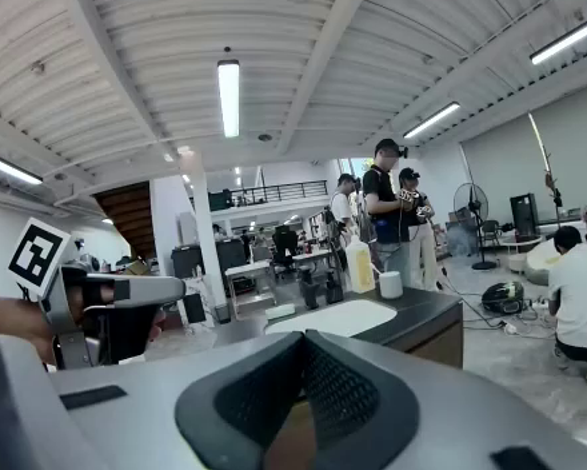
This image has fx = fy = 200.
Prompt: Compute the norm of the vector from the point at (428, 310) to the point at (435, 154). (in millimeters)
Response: 5139

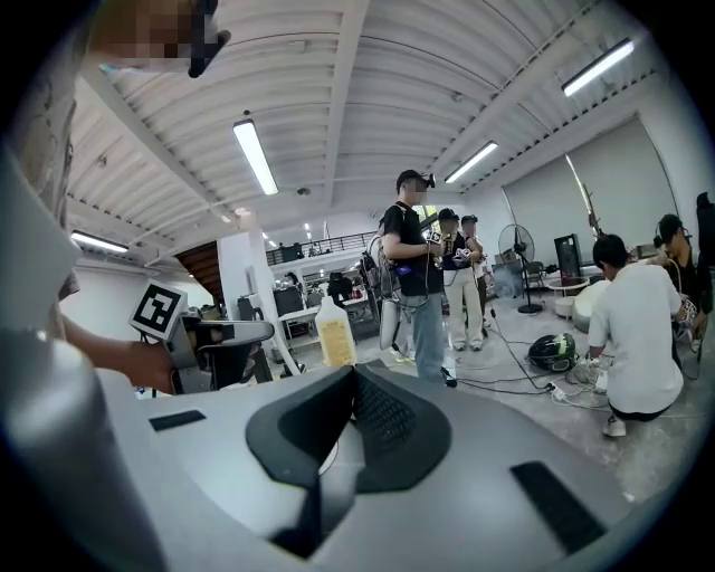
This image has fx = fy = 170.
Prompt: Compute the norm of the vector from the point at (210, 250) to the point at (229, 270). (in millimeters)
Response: 1060

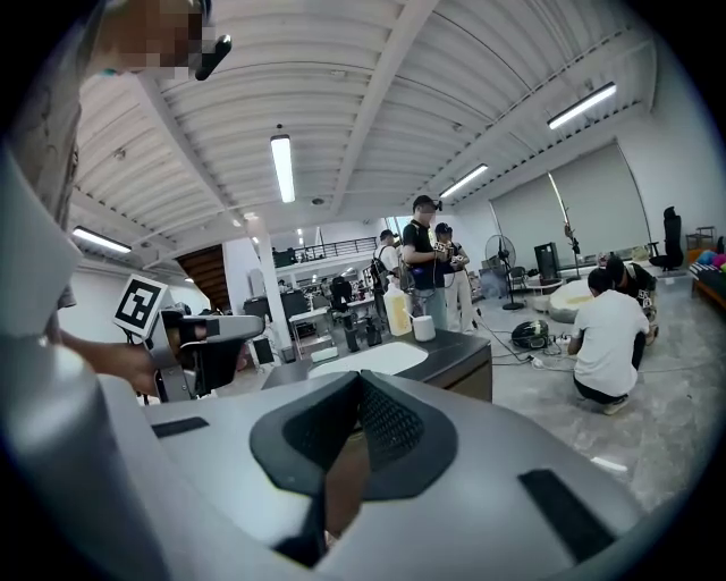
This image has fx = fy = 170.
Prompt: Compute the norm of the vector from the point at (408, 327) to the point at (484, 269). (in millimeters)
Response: 4214

